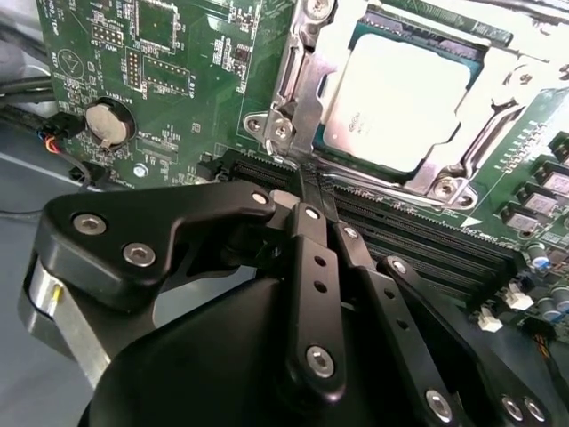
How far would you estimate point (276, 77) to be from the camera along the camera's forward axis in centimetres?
13.4

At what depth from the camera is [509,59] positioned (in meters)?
0.108

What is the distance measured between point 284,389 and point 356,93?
0.099 metres

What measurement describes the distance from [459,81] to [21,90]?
0.200 metres

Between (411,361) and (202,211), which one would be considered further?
(202,211)

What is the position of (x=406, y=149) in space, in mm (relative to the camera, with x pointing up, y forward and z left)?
(23, 132, -46)

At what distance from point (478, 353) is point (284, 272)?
5.2 cm

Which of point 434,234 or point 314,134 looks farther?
point 434,234

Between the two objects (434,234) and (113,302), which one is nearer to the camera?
(113,302)

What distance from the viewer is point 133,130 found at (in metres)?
0.164

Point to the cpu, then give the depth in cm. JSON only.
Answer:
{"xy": [400, 93], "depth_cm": 11.9}

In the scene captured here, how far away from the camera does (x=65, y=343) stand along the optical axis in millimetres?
72

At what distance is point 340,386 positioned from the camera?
6.0cm

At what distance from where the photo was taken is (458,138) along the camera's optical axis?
126 mm

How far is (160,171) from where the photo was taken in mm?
178

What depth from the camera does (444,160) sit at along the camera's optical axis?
0.133 meters

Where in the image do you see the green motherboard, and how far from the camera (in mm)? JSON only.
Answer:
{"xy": [178, 63], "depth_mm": 140}

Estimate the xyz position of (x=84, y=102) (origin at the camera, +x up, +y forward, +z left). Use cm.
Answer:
(5.1, 16.3, 9.3)

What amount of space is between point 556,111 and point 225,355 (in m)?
0.132
